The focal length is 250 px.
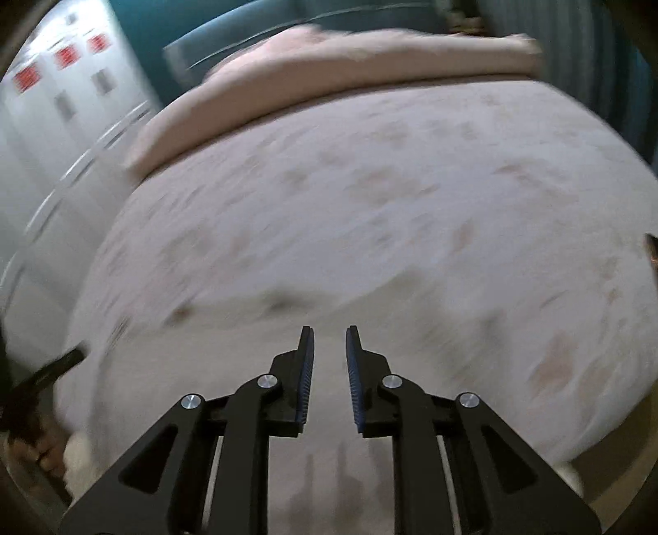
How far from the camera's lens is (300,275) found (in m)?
0.276

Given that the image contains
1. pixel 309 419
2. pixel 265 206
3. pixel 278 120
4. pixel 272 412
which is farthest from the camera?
pixel 278 120

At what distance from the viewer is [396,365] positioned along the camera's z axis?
19.7 centimetres

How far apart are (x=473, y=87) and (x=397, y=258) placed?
0.651 meters

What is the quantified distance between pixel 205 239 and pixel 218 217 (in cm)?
4.7

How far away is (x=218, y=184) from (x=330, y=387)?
452mm

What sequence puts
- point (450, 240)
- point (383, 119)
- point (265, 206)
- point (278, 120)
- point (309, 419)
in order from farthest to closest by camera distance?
point (278, 120)
point (383, 119)
point (265, 206)
point (450, 240)
point (309, 419)

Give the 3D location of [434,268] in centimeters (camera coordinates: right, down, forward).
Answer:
(10.3, -0.2, 23.7)

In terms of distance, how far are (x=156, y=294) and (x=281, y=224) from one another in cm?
23.6

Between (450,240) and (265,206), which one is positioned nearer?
(450,240)

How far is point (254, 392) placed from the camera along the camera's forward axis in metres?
0.071

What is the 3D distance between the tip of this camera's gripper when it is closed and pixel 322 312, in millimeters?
116

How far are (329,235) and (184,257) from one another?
9.71 inches

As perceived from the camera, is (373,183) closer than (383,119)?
Yes

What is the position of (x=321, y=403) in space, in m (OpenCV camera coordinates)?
(-0.009, 0.114, 0.195)

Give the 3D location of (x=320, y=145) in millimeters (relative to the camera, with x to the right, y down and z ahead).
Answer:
(-21, -237, 435)

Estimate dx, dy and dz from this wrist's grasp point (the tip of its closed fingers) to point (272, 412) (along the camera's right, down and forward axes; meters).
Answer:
(-0.020, 0.009, -0.060)

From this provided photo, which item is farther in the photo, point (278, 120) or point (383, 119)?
point (278, 120)

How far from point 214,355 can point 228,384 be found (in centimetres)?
4.1

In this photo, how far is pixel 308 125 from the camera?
1.669 feet

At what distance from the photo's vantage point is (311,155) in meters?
0.421

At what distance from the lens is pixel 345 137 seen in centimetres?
43.2

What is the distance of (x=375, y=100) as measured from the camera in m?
0.516

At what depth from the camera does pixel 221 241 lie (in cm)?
35.1

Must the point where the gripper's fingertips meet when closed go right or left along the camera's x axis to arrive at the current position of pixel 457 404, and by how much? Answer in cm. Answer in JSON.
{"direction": "right", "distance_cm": 3.8}

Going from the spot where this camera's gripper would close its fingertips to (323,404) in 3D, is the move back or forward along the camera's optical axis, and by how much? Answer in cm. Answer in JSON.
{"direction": "forward", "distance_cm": 6.5}

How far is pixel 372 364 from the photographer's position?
0.304 feet
